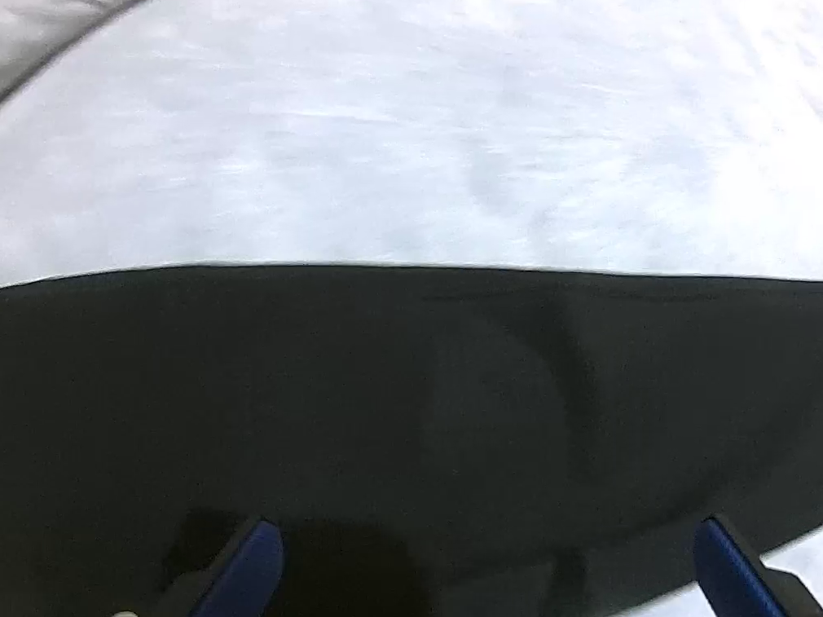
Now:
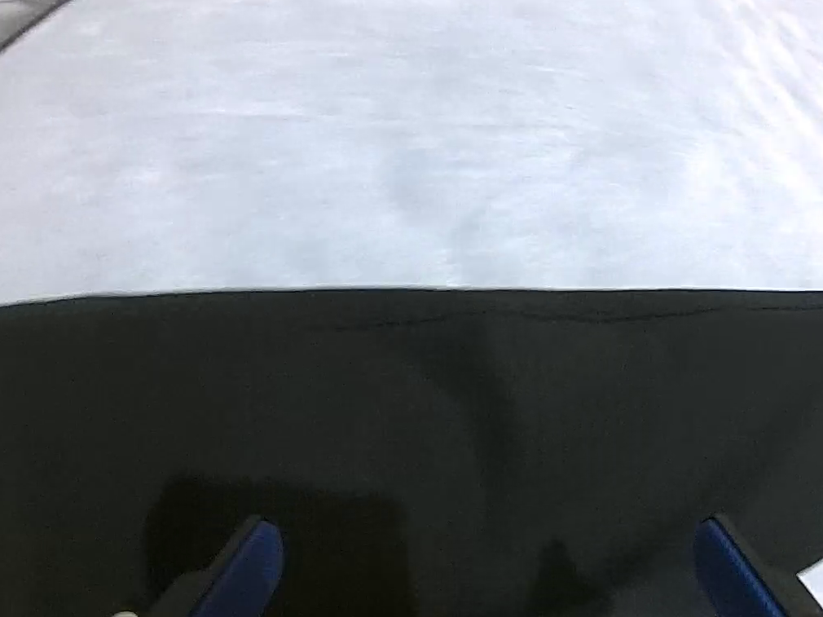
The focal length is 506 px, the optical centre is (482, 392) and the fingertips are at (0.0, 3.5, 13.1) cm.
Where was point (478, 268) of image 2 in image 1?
[551, 255]
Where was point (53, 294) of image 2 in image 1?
[149, 264]
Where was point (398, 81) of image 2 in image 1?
[469, 94]
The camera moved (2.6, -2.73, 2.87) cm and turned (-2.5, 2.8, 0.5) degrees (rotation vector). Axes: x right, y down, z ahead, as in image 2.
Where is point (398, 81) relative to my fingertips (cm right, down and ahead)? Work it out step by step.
In image 1: (469, 94)
Lens distortion: too large to triangulate
Depth: about 26.2 cm
Right of the camera: about -5.1 cm
Down from the camera: about -18.9 cm
From the fingertips = (right, down, depth) - fingertips = (-5.1, -18.9, 26.2) - (0.0, 3.5, 13.1) = (-5.1, -22.4, 13.1) cm
Between the fingers? no
